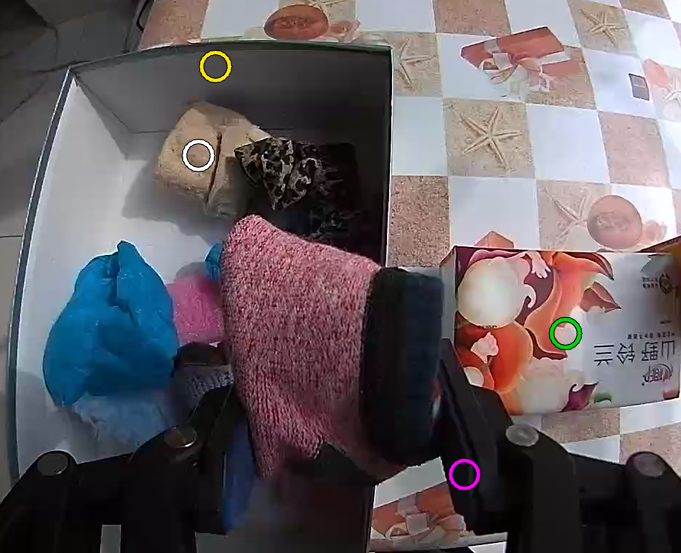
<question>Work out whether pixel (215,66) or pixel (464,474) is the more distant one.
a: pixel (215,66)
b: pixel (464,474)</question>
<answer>a</answer>
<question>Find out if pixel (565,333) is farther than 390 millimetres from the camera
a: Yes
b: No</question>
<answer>b</answer>
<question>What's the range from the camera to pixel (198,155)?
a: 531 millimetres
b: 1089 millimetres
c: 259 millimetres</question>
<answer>c</answer>
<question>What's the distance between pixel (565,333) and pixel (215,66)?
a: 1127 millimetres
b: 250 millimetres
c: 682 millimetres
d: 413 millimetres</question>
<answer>b</answer>
